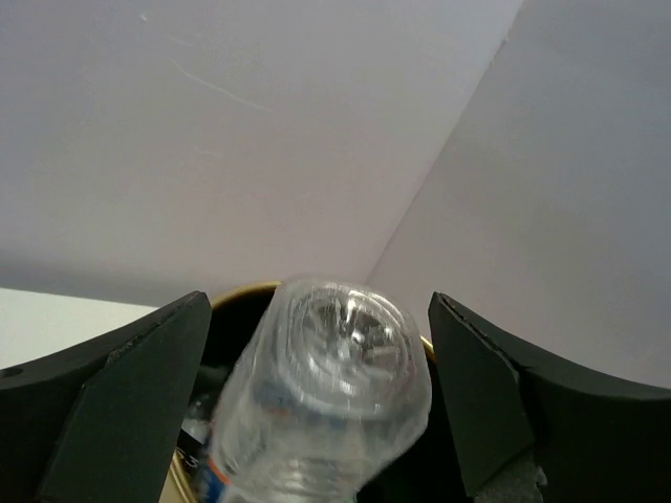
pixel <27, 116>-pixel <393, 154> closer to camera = pixel <27, 116>
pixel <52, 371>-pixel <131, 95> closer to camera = pixel <52, 371>
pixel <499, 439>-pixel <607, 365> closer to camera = pixel <499, 439>
